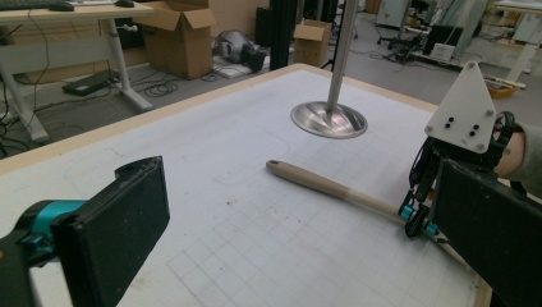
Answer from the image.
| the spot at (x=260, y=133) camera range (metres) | 0.48 |
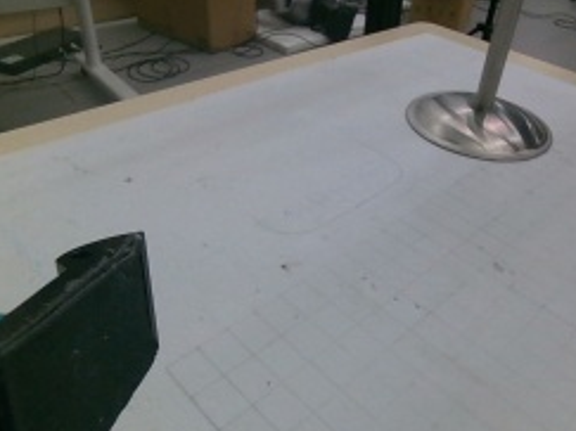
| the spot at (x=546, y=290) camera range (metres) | 0.32 |
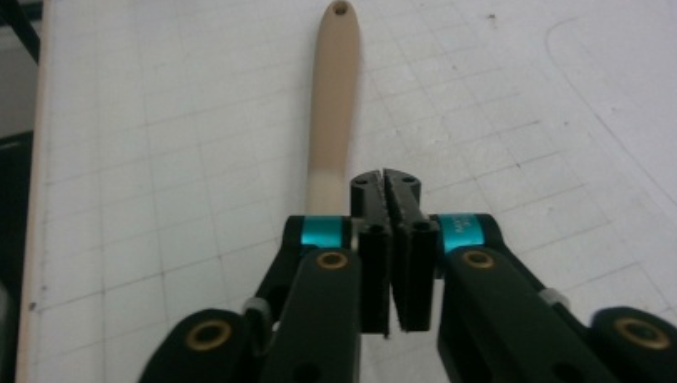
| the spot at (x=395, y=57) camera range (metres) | 0.20 |
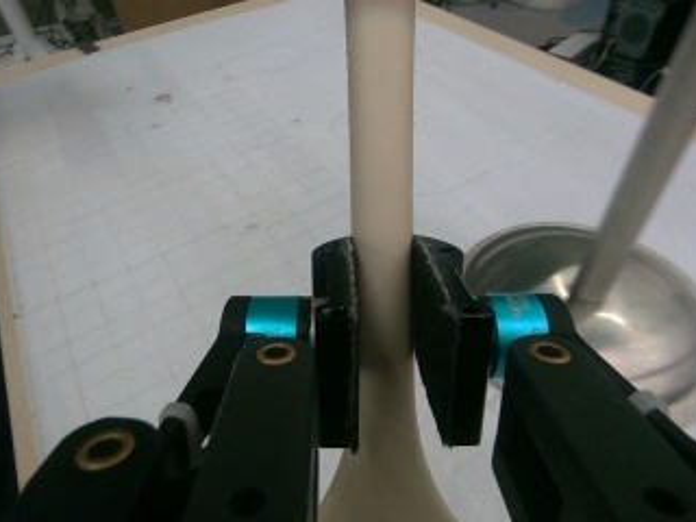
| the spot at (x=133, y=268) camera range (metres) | 0.31 |
